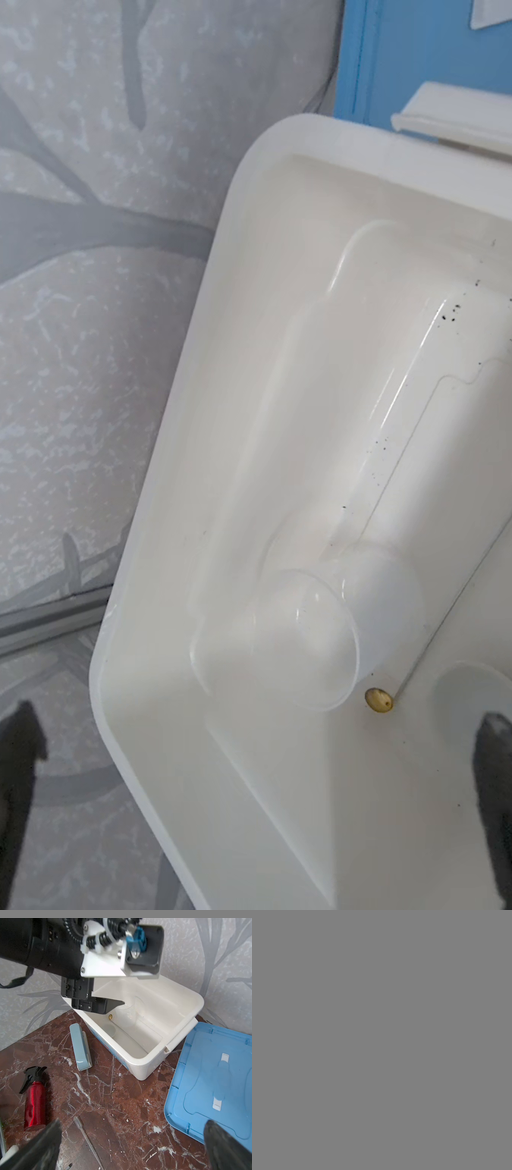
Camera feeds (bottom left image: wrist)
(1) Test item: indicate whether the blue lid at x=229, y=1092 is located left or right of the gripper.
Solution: Right
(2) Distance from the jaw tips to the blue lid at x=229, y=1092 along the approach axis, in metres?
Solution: ~0.223 m
